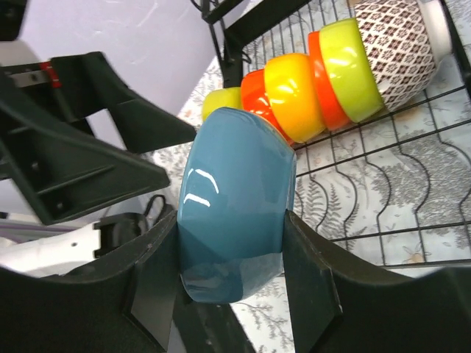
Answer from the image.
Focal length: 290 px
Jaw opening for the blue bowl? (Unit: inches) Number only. 1.9
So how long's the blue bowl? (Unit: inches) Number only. 3.8
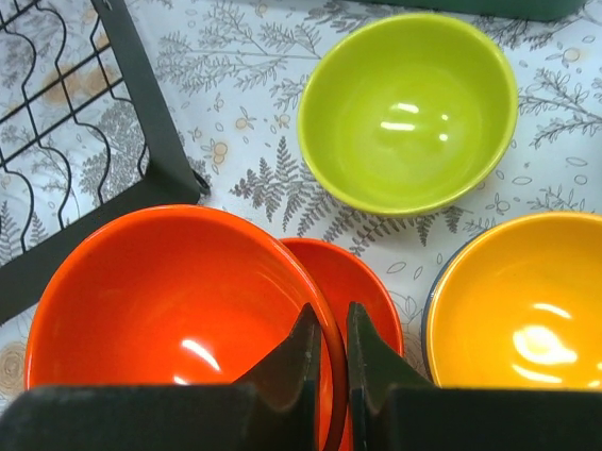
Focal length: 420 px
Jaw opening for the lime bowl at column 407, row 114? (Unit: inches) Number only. 4.3
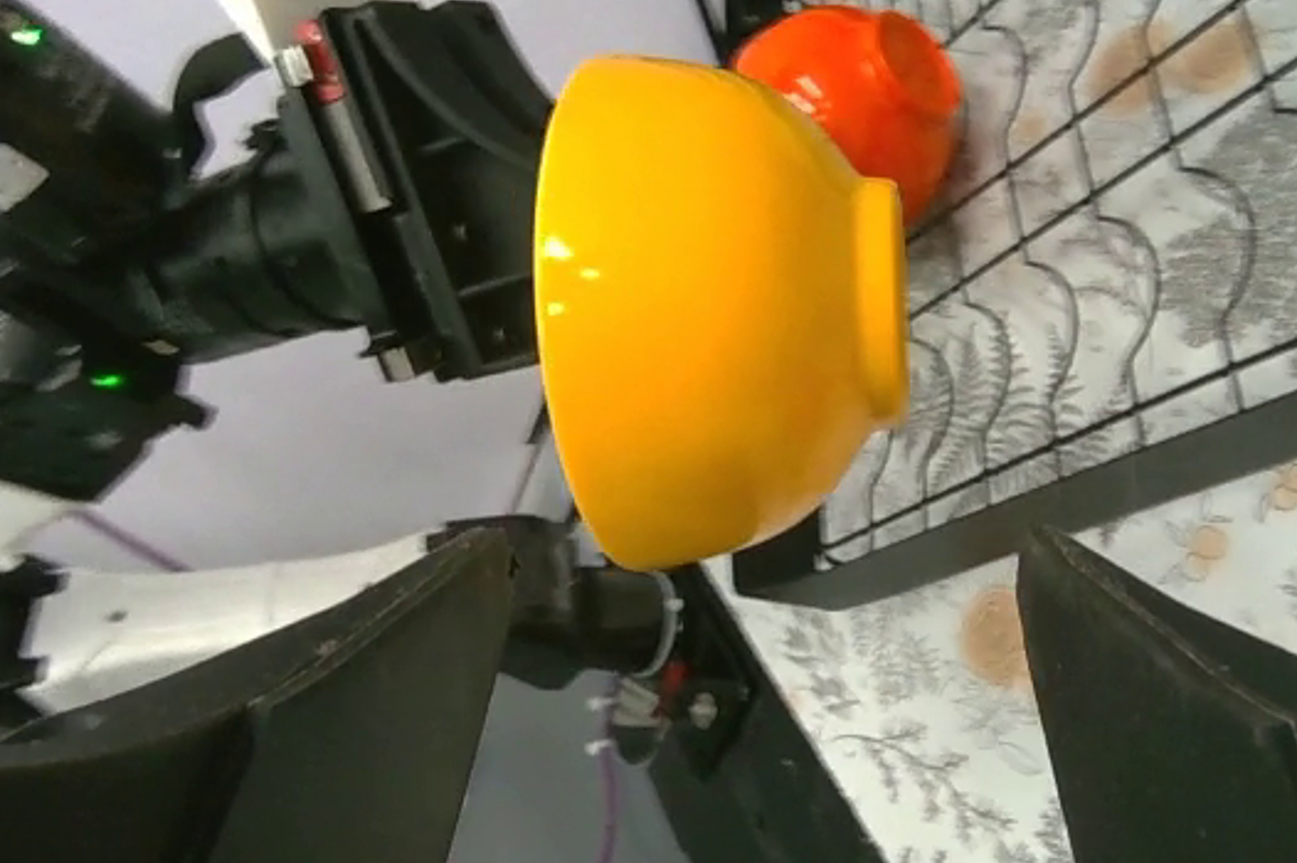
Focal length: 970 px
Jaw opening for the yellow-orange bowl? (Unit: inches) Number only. 2.7
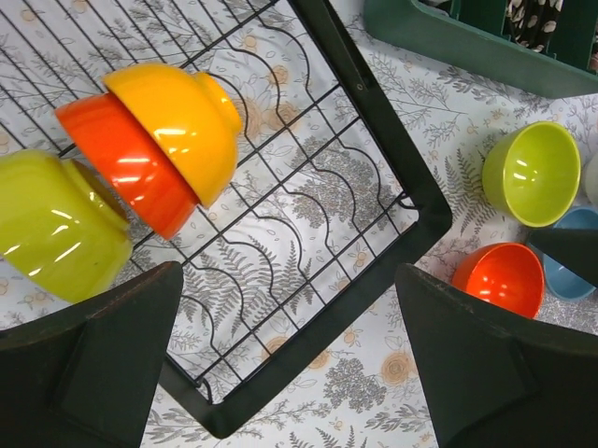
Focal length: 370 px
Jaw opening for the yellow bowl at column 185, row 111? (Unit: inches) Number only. 3.5
